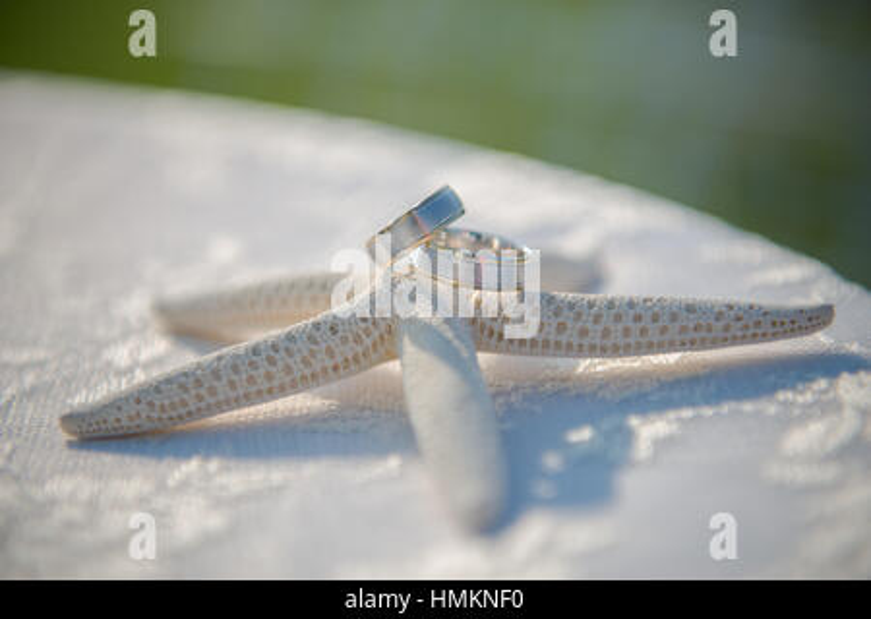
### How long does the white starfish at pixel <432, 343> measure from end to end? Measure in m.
Roughly 0.14 m at its longest.

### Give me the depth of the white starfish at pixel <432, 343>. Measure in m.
Looks like 0.20 m.

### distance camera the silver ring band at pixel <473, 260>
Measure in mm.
Its depth is about 212 mm.

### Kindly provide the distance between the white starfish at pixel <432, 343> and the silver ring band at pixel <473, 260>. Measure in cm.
The distance is about 2 cm.

